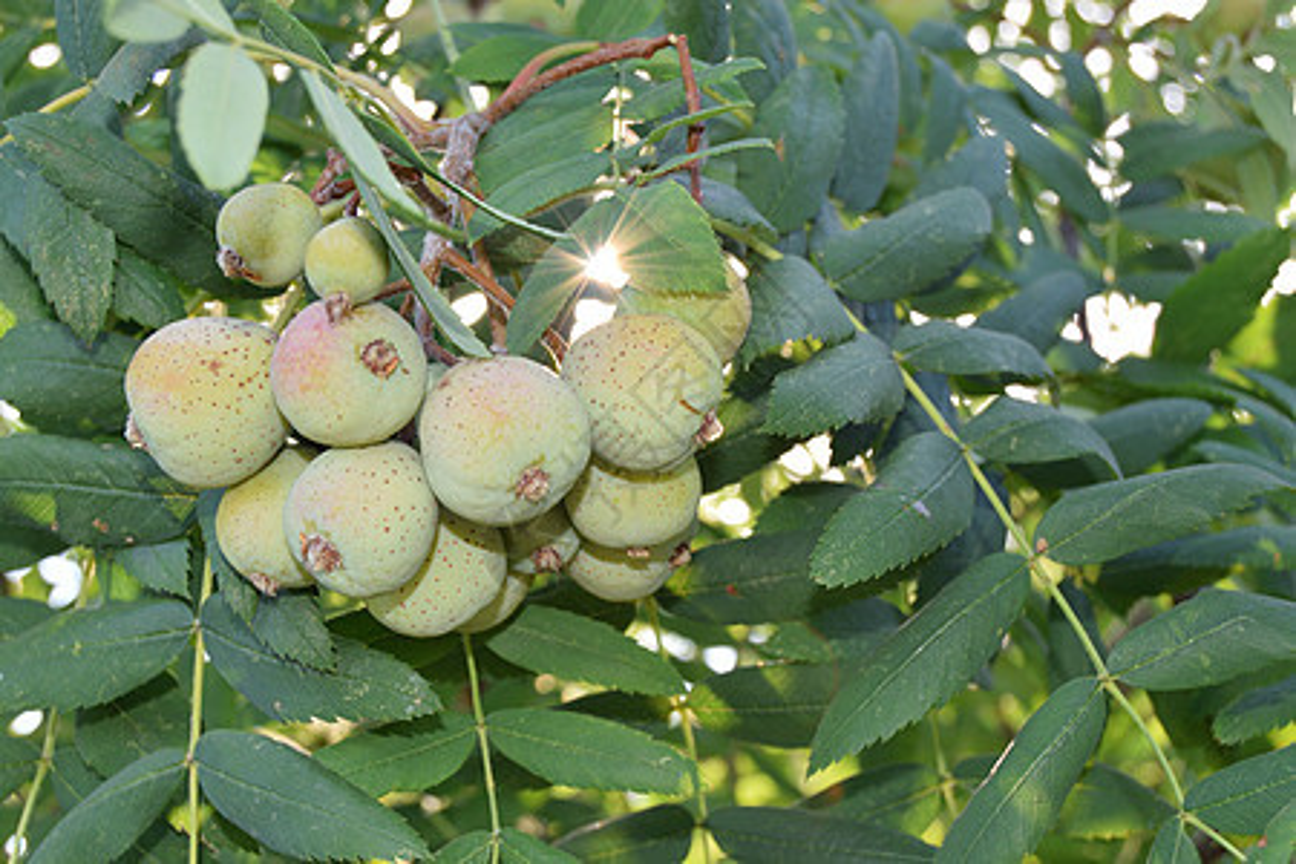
> What's the straight distance from the brown branch at pixel <571, 70> over to the green leaf at pixel <1144, 511>?
[a] 12.0 centimetres [b] 7.1 centimetres [c] 20.2 centimetres
a
> What's the straight distance from the speckled fruit at pixel <205, 401> over to the fruit cluster at pixel <427, 433>?
[a] 5.0 centimetres [b] 3.4 centimetres [c] 7.4 centimetres [d] 10.9 centimetres
b
> What's the straight distance from the spot at <770, 33> over to the spot at <73, 468>?
[a] 10.5 centimetres [b] 6.9 centimetres [c] 15.9 centimetres
c
> What's the straight distance from the spot at <519, 306> over to the spot at <1225, 349>?
[a] 20.3 centimetres [b] 11.7 centimetres
a
> Distance of the speckled fruit at pixel <205, 401> from the lens?
[a] 30.2 centimetres [b] 13.8 centimetres [c] 6.3 centimetres [d] 65.9 centimetres
a
> What's the depth of the fruit cluster at pixel <427, 433> in this frame?
[a] 29.8 centimetres [b] 8.7 centimetres [c] 16.1 centimetres
a
> If I'm looking through this camera, how far away is the brown branch at pixel <571, 70>?
[a] 77.1 centimetres [b] 51.2 centimetres [c] 34.0 centimetres [d] 22.5 centimetres
c
